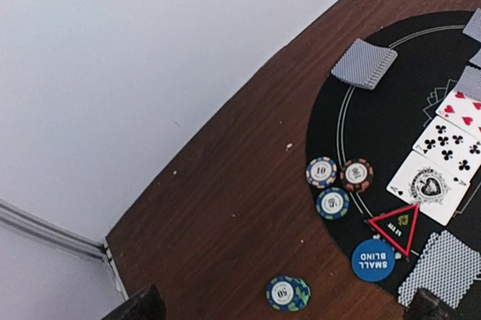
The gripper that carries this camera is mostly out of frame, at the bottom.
Do we move right or left to line up with the card at <421, 182>? Answer: right
Robot self-check: advance 0.29 m in gripper direction; still short of the card at <421, 182>? Yes or no? Answer: No
Ignoring left-right and up-down, how far ahead of the fingers along the gripper's pointing direction is the blue button, in metres? Answer: 0.17
left or right for the blue button Answer: right
gripper to the red triangle marker: go left or go right? Answer: right
How far forward must the end effector still travel before its fingertips come level with the red triangle marker, in metres? Answer: 0.19
